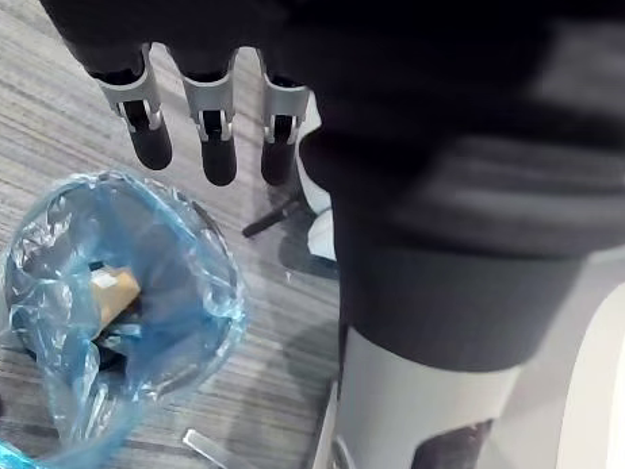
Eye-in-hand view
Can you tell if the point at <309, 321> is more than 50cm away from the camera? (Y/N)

Y

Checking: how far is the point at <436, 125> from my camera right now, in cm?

5.2

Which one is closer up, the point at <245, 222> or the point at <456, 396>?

point at <456, 396>

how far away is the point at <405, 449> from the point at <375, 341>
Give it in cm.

2.4

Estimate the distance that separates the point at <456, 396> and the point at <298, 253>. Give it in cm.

78.3

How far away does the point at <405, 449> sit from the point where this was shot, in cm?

7.7

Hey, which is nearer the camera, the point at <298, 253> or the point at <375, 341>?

point at <375, 341>

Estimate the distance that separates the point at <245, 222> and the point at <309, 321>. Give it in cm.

23.8

